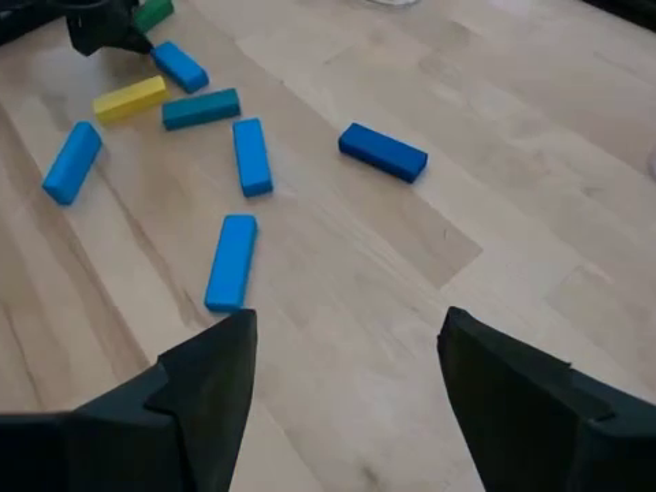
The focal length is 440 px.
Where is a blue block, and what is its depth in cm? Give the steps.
Pixel: (392, 156)
Endpoints: (341, 133), (422, 170)
Span in the image = √((422 - 341)² + (170 - 133)²) = 89 px
Actual span ≈ 7.6 cm
Distance = focal length · actual span / span in the image = 440 · 7.6 / 89 = 37.6 cm
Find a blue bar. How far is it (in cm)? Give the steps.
Pixel: (231, 267)
Endpoints: (214, 259), (248, 266)
Span in the image = √((248 - 214)² + (266 - 259)²) = 35 px
Actual span ≈ 2.7 cm
Distance = focal length · actual span / span in the image = 440 · 2.7 / 35 = 33.9 cm
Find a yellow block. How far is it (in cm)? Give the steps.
Pixel: (140, 96)
Endpoints: (94, 112), (165, 87)
Span in the image = √((165 - 94)² + (112 - 87)²) = 75 px
Actual span ≈ 7.2 cm
Distance = focal length · actual span / span in the image = 440 · 7.2 / 75 = 42.2 cm
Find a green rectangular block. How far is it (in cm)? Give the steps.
Pixel: (213, 107)
Endpoints: (163, 117), (239, 100)
Span in the image = √((239 - 163)² + (117 - 100)²) = 78 px
Actual span ≈ 7.3 cm
Distance = focal length · actual span / span in the image = 440 · 7.3 / 78 = 41.2 cm
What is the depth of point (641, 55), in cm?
40.7
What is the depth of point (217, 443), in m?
0.074
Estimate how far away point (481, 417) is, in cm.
8.4
